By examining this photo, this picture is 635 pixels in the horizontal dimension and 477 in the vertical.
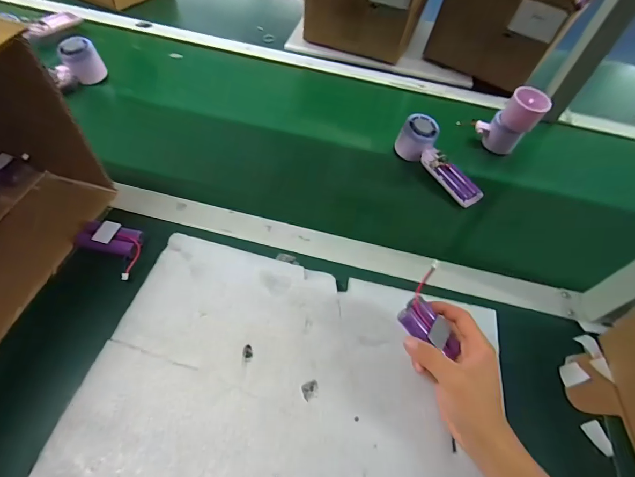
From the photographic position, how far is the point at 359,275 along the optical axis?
17.13 inches

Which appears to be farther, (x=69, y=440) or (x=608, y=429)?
(x=608, y=429)

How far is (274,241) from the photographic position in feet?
1.509

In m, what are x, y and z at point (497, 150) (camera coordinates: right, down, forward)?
(0.317, -0.155, 0.616)

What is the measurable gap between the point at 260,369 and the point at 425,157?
1.319 feet

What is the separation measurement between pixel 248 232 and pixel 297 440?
0.822 ft

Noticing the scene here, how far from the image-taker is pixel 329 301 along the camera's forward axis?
1.330ft

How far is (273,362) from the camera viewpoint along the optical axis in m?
0.364

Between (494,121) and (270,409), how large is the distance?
56.7cm

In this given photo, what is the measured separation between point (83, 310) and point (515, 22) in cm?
80.0

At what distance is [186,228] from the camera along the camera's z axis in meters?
0.450

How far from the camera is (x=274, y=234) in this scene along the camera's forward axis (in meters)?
0.468

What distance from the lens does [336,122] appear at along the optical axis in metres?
0.862

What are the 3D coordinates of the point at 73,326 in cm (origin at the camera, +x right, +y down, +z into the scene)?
(-25.7, 9.3, 37.0)

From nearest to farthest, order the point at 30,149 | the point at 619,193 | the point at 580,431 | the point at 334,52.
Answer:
the point at 580,431
the point at 30,149
the point at 619,193
the point at 334,52

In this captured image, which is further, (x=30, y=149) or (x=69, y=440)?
(x=30, y=149)

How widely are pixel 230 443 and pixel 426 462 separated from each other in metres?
0.180

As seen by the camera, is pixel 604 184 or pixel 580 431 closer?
pixel 580 431

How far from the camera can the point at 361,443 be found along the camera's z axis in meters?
0.328

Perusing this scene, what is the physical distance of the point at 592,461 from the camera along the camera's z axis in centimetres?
34.6

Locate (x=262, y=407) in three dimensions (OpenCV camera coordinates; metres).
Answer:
(-0.053, 0.163, 0.338)

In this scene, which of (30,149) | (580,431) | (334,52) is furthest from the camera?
(334,52)

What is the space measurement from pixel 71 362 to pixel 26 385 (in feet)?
0.134
